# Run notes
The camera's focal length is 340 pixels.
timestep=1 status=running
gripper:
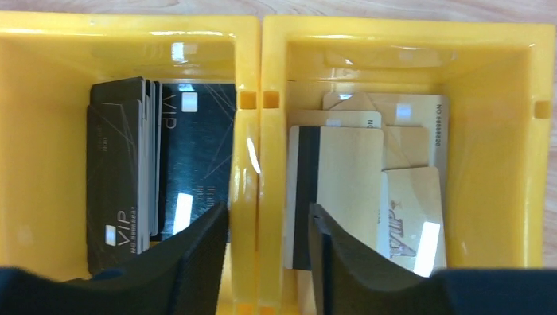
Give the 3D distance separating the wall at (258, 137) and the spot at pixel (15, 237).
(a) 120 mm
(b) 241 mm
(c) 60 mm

(a) 120 mm

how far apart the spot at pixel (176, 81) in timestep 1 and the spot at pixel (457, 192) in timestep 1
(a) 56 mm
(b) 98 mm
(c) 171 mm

(c) 171 mm

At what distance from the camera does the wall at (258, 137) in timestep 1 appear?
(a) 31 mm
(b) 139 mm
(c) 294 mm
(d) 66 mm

(b) 139 mm

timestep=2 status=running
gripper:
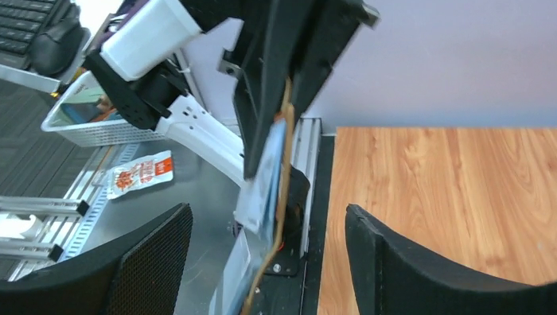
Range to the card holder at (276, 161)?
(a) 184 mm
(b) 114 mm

(a) 184 mm

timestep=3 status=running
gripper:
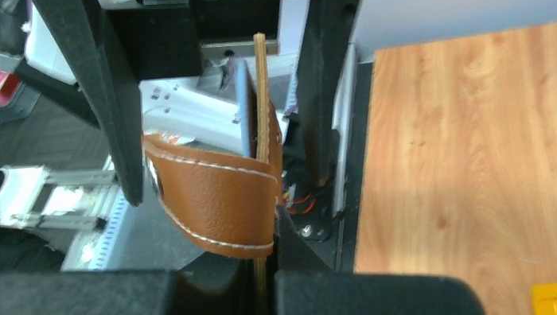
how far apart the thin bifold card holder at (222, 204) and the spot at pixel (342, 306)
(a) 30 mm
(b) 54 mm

(b) 54 mm

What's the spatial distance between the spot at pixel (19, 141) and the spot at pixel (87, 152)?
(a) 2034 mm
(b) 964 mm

(b) 964 mm

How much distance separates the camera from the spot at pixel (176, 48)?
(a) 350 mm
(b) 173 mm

(b) 173 mm

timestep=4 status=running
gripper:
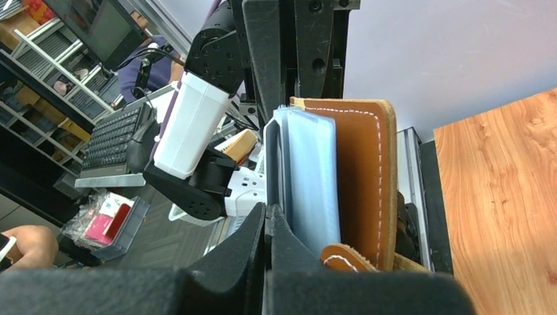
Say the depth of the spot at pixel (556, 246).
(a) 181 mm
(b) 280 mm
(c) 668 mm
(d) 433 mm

(d) 433 mm

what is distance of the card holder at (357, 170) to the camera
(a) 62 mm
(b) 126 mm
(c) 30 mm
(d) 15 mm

(b) 126 mm

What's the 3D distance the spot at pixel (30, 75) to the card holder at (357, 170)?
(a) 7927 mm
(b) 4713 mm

(b) 4713 mm

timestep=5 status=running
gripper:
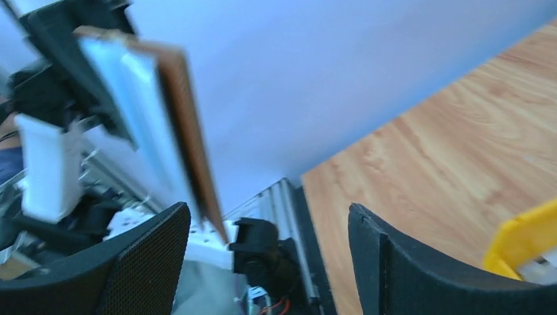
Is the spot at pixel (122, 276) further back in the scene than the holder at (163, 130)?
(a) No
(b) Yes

(a) No

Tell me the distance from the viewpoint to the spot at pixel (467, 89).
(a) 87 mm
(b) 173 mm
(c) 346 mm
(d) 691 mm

(d) 691 mm

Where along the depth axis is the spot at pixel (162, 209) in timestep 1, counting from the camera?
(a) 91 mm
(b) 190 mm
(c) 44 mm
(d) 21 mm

(b) 190 mm

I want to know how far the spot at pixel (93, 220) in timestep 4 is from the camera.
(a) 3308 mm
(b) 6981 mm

(a) 3308 mm

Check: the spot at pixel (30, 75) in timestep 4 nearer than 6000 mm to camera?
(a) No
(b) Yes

(b) Yes

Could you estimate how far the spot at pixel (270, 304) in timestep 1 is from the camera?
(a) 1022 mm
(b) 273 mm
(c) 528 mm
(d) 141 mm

(d) 141 mm

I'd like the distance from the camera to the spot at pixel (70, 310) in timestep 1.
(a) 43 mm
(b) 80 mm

(a) 43 mm

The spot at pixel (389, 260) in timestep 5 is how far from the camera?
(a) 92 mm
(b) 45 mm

(a) 92 mm

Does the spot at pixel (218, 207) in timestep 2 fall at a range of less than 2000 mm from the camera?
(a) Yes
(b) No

(a) Yes

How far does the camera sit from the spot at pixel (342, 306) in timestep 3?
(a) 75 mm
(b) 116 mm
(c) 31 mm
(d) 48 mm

(c) 31 mm

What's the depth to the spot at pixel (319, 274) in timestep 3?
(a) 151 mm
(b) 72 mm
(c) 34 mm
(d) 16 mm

(c) 34 mm

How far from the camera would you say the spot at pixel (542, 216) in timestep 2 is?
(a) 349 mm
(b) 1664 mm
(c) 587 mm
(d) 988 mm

(c) 587 mm

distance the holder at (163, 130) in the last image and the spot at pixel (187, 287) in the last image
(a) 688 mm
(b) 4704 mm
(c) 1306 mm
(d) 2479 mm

(a) 688 mm

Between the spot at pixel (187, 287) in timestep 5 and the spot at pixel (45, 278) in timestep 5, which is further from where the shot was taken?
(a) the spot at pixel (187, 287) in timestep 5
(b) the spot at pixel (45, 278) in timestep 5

(a) the spot at pixel (187, 287) in timestep 5

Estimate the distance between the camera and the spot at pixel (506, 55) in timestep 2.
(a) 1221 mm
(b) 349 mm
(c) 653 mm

(c) 653 mm

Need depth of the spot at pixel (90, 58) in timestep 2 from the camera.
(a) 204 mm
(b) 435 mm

(b) 435 mm

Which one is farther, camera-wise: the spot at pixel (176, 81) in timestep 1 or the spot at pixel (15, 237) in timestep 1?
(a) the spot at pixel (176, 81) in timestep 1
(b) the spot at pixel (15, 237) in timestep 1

(a) the spot at pixel (176, 81) in timestep 1

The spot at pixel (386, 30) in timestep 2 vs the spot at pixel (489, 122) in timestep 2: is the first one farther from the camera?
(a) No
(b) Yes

(a) No

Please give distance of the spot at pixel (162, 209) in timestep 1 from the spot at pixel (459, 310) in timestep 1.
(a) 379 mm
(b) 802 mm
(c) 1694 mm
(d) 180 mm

(d) 180 mm

